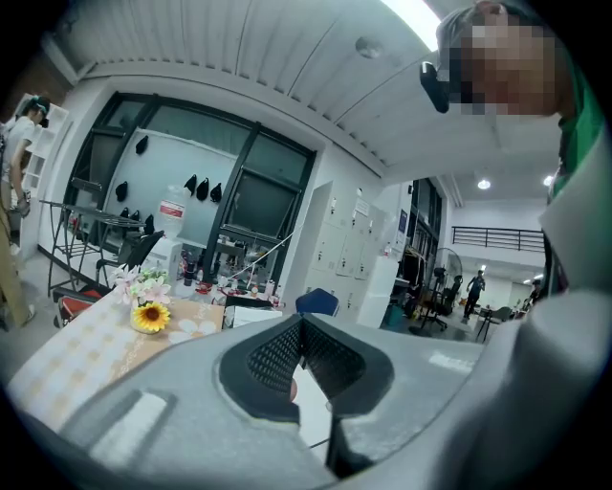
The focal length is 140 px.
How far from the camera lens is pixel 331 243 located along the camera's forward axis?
139.4 centimetres

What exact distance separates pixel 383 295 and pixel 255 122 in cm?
299.8

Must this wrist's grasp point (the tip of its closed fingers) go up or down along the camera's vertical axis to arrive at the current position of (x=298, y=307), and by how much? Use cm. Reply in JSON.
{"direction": "down", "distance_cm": 53.5}

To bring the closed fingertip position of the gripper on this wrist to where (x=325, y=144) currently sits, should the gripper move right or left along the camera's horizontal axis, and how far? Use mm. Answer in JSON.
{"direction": "right", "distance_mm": 296}

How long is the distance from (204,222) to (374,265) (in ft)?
7.121

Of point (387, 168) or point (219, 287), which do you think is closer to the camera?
point (219, 287)

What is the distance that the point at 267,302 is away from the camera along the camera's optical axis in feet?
2.044

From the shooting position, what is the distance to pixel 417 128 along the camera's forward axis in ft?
4.081

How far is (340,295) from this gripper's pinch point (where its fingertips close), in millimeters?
1541

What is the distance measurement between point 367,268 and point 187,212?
7.466 ft

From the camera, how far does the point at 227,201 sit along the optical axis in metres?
1.562

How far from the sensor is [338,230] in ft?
4.637

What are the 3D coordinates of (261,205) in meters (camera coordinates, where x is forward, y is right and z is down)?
(1.937, -0.591, -0.530)

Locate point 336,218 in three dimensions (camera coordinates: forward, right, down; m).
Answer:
(1.394, 0.318, -0.243)

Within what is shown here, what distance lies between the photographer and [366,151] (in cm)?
198.8

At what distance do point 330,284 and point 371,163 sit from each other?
2.045 metres

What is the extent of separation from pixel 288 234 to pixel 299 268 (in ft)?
2.067

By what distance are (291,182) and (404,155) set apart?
1837 millimetres

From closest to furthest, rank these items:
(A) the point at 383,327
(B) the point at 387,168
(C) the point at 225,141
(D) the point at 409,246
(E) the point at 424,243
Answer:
(C) the point at 225,141 < (A) the point at 383,327 < (B) the point at 387,168 < (D) the point at 409,246 < (E) the point at 424,243

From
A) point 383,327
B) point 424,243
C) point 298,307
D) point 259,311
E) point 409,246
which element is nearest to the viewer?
point 259,311

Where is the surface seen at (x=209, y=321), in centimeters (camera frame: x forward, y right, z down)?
(46.4, -36.6, 30.4)

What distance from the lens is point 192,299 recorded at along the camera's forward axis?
102.7cm

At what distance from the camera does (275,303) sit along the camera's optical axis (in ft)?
4.739

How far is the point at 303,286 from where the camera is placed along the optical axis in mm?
1318

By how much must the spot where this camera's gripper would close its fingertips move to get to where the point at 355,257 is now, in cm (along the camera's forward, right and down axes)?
(142.7, 55.9, 10.9)

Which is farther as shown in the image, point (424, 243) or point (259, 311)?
point (424, 243)

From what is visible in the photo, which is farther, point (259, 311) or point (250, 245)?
point (250, 245)
